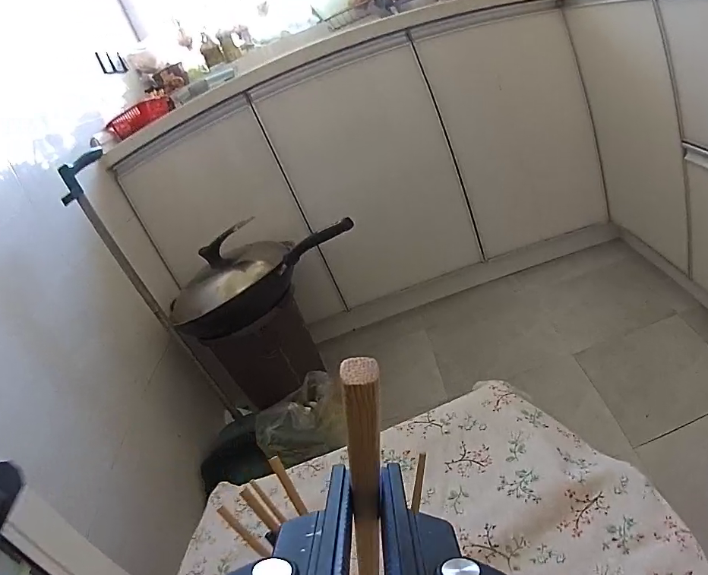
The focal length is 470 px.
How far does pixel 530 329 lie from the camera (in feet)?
3.529

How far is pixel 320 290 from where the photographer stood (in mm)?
1266

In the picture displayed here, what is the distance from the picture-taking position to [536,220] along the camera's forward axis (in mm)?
1205

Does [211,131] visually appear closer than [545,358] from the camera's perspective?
No

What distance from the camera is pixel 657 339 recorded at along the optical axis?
2.847 ft

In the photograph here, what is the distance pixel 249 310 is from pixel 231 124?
0.459m

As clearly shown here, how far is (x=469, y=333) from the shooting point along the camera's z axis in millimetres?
1152

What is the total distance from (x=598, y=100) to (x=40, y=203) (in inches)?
50.04

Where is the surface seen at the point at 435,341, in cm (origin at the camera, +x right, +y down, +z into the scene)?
(20.9, 13.6, 118.0)

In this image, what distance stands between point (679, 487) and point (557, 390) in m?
0.340

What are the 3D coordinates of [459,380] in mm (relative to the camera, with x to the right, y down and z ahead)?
(237, 207, 1019)

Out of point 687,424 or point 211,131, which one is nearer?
point 687,424

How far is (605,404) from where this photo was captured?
0.787m

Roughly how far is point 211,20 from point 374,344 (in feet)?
4.222

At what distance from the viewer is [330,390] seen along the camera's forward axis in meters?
1.050

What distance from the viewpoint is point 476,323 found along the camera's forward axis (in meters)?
1.175

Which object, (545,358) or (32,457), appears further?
(545,358)

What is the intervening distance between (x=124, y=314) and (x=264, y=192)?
17.47 inches

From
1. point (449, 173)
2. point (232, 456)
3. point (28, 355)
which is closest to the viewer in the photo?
point (28, 355)

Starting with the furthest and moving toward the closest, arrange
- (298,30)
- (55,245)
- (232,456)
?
(298,30) > (232,456) > (55,245)

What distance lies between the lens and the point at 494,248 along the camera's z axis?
4.065 feet

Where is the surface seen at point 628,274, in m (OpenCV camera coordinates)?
(0.730, -0.060, 1.103)

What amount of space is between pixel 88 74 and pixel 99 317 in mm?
765
